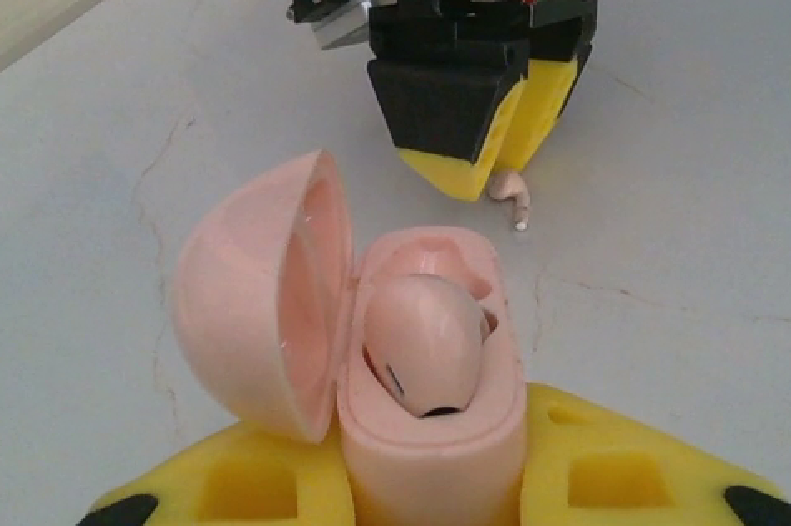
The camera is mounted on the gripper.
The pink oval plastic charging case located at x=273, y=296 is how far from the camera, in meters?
It's roughly 0.062m from the lens.
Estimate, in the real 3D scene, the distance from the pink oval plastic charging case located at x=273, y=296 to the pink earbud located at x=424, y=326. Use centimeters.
Close to 1.5cm.
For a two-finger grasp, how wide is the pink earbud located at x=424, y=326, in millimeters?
Close to 12mm.
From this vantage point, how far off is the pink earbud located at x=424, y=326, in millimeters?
66mm or so.
